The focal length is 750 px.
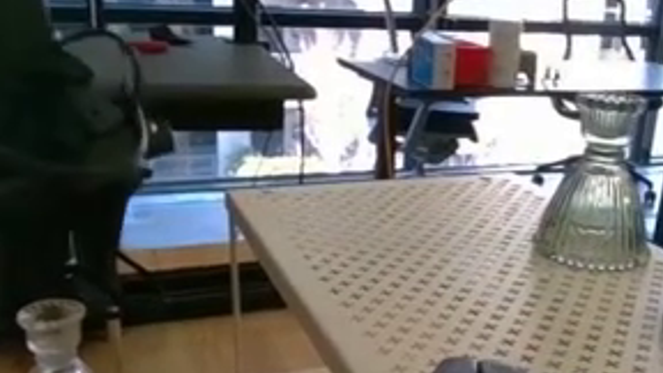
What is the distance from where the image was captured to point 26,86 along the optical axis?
0.438 metres

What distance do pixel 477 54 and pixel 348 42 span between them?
4.759 feet

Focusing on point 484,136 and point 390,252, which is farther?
point 484,136

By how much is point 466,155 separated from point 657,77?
3.879 ft

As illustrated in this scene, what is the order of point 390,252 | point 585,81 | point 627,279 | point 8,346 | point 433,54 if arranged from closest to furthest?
point 627,279, point 390,252, point 8,346, point 433,54, point 585,81

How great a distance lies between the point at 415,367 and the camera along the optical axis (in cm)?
29.6

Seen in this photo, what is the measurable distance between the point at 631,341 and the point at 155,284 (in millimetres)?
489

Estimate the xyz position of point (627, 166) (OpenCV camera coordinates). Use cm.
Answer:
(16.9, -1.1, 41.2)

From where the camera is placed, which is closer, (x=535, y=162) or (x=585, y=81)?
(x=585, y=81)

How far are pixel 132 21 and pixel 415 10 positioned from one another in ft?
4.400

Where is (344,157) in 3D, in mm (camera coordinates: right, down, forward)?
(78, -142, 3915)

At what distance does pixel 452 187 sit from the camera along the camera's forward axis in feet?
1.802

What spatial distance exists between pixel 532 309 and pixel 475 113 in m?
3.225

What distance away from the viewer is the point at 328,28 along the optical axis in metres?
3.725

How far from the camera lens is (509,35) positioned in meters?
2.417

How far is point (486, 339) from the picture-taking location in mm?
321

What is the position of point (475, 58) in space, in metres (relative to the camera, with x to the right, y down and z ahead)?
(0.460, -0.401, 2.371)

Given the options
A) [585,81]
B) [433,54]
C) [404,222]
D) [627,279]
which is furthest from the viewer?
[585,81]

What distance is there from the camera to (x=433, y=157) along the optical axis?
3464 mm

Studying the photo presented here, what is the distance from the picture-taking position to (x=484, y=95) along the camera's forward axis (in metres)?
2.368

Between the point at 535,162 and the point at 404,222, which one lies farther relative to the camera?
the point at 535,162

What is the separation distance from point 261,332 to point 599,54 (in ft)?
12.144

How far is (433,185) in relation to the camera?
0.553 meters
